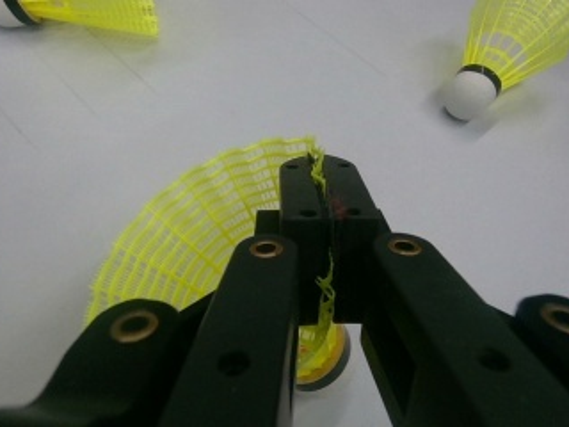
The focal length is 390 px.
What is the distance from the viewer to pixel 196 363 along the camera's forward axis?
0.05 meters

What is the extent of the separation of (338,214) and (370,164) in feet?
0.39

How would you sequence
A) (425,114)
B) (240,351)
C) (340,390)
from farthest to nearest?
(425,114)
(340,390)
(240,351)

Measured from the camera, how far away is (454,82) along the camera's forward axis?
215 millimetres

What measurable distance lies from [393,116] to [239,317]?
191 millimetres

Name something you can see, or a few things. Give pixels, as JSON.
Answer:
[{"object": "yellow shuttlecock", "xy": [192, 235]}]

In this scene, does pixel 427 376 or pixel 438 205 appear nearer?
pixel 427 376

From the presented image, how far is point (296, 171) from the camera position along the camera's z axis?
4.27 inches

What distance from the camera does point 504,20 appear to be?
213 millimetres

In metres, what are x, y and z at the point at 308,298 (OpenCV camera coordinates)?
(0.005, 0.018, 0.084)

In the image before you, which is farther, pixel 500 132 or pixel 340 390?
pixel 500 132

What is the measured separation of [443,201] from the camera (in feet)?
0.63

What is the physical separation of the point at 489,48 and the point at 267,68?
12.6 centimetres

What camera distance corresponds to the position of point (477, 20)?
22.7 centimetres

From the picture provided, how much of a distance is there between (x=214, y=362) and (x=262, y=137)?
156 millimetres

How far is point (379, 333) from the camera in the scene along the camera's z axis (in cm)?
7.6

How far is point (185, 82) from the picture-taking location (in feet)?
0.68

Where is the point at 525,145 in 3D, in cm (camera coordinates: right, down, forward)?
(14.4, -4.1, 22.6)
